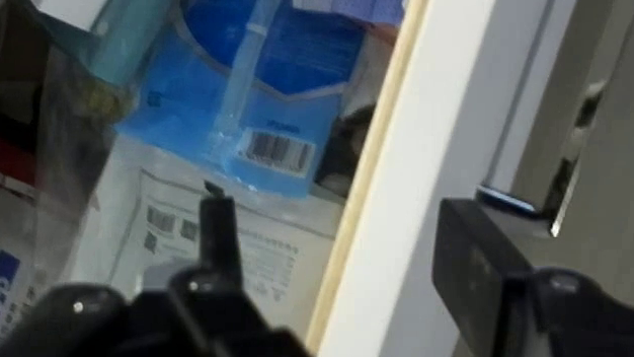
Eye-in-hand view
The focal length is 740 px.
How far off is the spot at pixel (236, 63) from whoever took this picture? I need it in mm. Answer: 331 millimetres
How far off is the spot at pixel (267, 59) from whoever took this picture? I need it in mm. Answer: 326 millimetres
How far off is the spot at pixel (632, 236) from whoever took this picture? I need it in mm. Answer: 1034 millimetres
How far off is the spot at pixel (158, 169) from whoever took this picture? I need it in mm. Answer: 341 millimetres
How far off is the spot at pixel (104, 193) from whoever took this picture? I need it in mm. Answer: 353 millimetres
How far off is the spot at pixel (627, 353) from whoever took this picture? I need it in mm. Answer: 107 millimetres
